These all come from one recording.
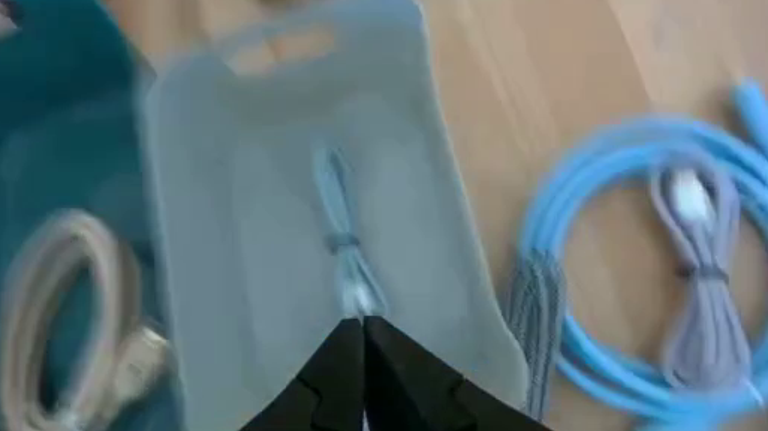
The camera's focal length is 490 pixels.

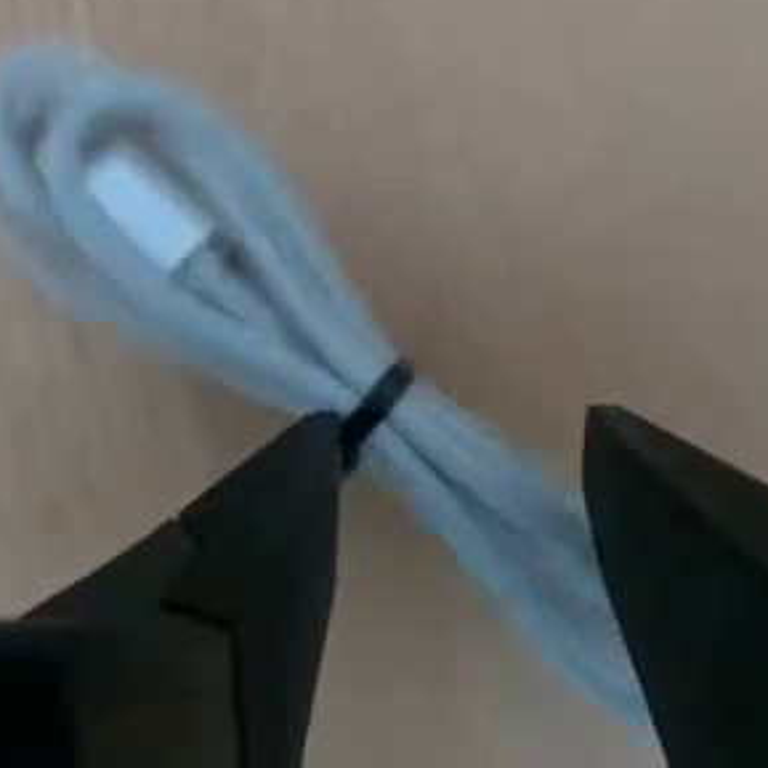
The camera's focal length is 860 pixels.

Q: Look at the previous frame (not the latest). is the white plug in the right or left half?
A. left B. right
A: B.
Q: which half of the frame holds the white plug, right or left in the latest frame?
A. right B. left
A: B.
